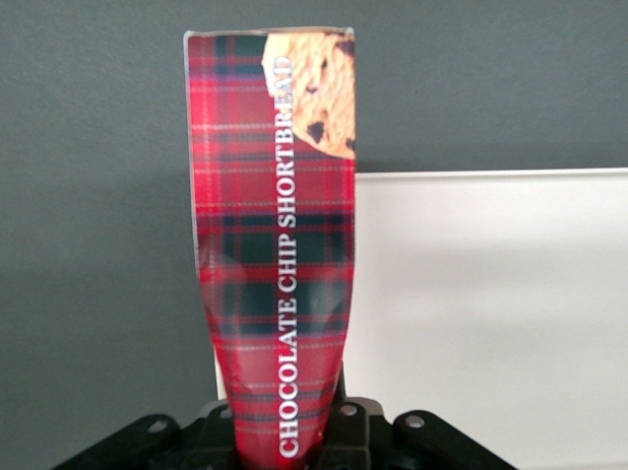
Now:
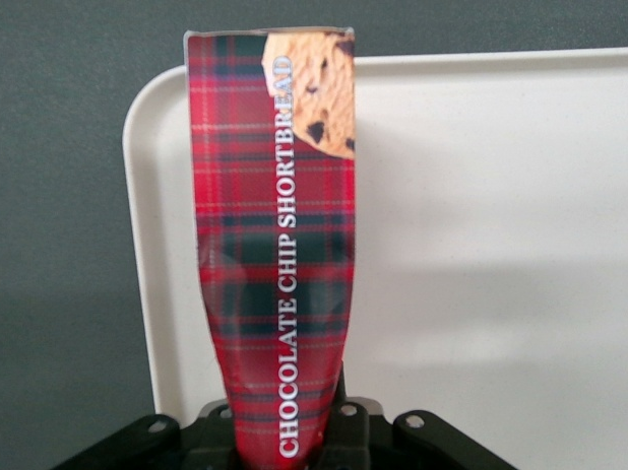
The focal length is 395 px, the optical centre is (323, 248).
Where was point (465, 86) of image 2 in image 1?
[417, 190]
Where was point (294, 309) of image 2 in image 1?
moved
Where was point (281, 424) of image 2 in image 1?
moved
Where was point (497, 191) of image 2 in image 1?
[434, 255]
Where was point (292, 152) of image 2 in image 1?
moved
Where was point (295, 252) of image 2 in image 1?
moved
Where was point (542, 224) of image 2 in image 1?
[462, 276]
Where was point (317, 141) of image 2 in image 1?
moved
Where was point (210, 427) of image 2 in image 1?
on the gripper
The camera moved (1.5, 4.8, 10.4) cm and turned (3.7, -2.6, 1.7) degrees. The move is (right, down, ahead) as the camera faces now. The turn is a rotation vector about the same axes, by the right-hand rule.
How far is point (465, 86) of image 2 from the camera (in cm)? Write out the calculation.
Same point in image 1: (417, 190)
Lens distortion: small
Without the rotation = (417, 190) rotated by (-3.7, 2.6, -1.7) degrees = (434, 212)
Parallax in y = 212 - 86 = 126 px
Pixels from centre = 212 - 248 = -36 px
Depth = (focal length * move down - pixels from centre * move ahead) / parallax = (395 * 4.8 - (-36) * 10.4) / 126 = (1896 - (-374.4)) / 126 = 2270.4 / 126 = 18.0 cm
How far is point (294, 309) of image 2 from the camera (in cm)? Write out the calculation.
Same point in image 1: it moved, so can't triangulate
Depth by eye ≈ 8.6 cm
